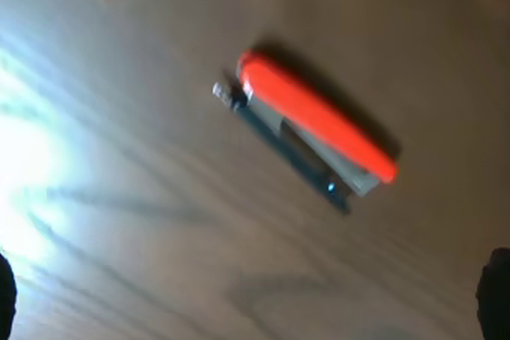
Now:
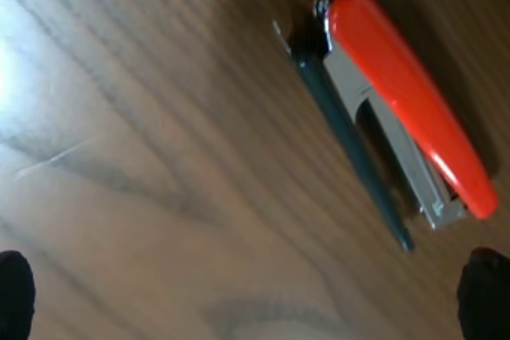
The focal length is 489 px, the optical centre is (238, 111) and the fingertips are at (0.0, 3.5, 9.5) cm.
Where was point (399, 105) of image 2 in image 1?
[303, 120]
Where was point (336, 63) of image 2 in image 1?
[256, 102]
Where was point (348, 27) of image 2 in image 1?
[255, 78]
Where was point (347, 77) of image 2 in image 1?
[267, 109]
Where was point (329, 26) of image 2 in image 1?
[245, 81]
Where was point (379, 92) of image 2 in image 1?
[285, 114]
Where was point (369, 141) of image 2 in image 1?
[298, 147]
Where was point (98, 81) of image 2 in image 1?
[117, 146]
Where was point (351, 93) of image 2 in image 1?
[274, 120]
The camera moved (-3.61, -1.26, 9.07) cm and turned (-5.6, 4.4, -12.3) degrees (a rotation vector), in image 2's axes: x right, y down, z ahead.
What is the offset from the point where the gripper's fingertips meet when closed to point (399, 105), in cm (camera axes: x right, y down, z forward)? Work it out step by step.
Same point in image 1: (303, 120)
Lens distortion: small
With the camera's turn undone = (303, 120) rotated by (5.6, -4.4, 12.3) degrees = (267, 82)
Shift in x = 267 − 399 = -132 px
Pixels from centre = 267 − 238 = 29 px
Depth = (focal length × move right − pixels from centre × move ahead) / shift = (489 × (-3.61) − 29 × 9.07) / (-132) = (-1765.29 − 263.03) / (-132) = -2028.32 / (-132) = 15.4 cm
Right of the camera = (x − centre x) × depth / focal length = (399 − 238) × 15.4 / 489 = 5.1 cm
Down from the camera = (y − centre y) × depth / focal length = (105 − 111) × 15.4 / 489 = -0.2 cm
Offset = (right, down, depth) − fingertips = (5.1, -0.2, 15.4) − (0.0, 3.5, 9.5) = (5.1, -3.7, 5.9) cm
Between the fingers? no
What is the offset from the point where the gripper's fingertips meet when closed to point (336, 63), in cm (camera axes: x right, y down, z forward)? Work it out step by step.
Same point in image 1: (256, 102)
Lens distortion: small
With the camera's turn undone = (256, 102) rotated by (5.6, -4.4, 12.3) degrees = (225, 54)
Shift in x = 225 − 336 = -111 px
Pixels from centre = 225 − 238 = -13 px
Depth = (focal length × move right − pixels from centre × move ahead) / shift = (489 × (-3.61) − (-13) × 9.07) / (-111) = (-1765.29 − (-117.91)) / (-111) = -1647.38 / (-111) = 14.8 cm
Right of the camera = (x − centre x) × depth / focal length = (336 − 238) × 14.8 / 489 = 3.0 cm
Down from the camera = (y − centre y) × depth / focal length = (63 − 111) × 14.8 / 489 = -1.5 cm
Offset = (right, down, depth) − fingertips = (3.0, -1.5, 14.8) − (0.0, 3.5, 9.5) = (3.0, -5.0, 5.3) cm
Between the fingers? no
